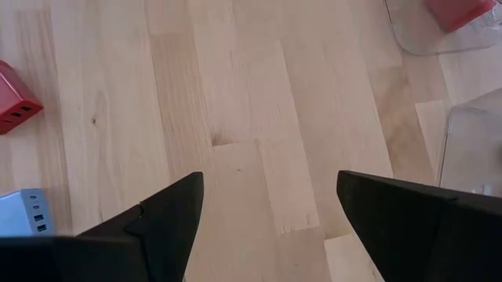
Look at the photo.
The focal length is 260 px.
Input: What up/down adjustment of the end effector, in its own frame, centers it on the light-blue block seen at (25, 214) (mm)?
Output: The up/down move of the end effector in its own frame that lines it up with the light-blue block seen at (25, 214) is 77 millimetres down.
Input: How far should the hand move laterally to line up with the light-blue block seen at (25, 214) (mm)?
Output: For the light-blue block seen at (25, 214): 199 millimetres to the left.
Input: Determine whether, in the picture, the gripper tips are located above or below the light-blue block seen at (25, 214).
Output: The gripper tips appear above the light-blue block seen at (25, 214) in the picture.
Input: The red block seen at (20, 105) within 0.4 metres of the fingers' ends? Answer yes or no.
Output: yes
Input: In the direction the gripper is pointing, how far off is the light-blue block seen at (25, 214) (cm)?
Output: Approximately 8.0 centimetres.
